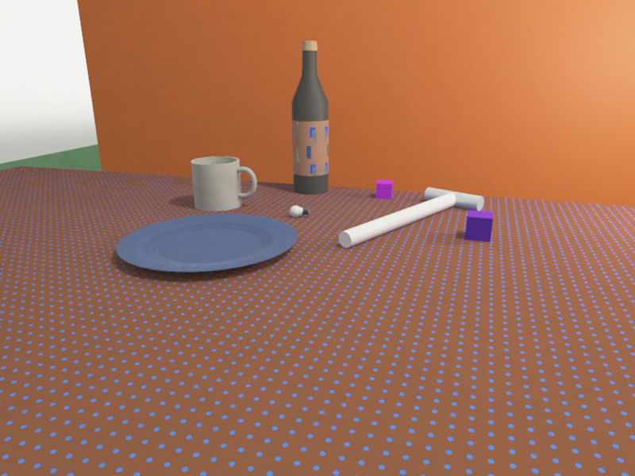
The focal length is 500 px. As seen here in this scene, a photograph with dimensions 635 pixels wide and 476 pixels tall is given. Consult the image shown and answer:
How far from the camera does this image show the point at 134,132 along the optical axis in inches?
63.50

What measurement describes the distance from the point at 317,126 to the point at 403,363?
2.152ft

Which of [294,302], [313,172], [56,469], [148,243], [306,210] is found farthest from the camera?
[313,172]

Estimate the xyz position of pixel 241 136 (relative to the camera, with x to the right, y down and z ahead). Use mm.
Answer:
(-226, -305, 1499)

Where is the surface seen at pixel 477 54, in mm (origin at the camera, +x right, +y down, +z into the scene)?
(393, -452, 1234)

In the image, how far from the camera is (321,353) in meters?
0.468

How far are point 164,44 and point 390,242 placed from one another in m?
1.084

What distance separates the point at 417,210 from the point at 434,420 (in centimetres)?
51.5

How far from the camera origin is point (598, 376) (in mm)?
430

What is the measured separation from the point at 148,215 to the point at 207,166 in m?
0.141

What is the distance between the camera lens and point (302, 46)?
98.5 cm

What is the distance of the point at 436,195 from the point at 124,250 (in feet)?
1.883

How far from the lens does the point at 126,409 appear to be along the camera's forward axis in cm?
39.3

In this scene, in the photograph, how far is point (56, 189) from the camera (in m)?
1.116

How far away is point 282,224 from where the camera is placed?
0.803 m

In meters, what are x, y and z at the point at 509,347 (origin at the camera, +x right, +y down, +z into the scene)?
(0.183, 0.104, 0.476)

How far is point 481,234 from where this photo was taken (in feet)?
2.494

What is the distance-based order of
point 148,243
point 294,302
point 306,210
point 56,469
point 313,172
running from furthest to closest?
1. point 313,172
2. point 306,210
3. point 148,243
4. point 294,302
5. point 56,469

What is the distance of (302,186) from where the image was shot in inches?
41.31

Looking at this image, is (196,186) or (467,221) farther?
(196,186)

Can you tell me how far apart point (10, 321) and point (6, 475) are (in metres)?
0.244

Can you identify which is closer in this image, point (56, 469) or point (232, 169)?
point (56, 469)
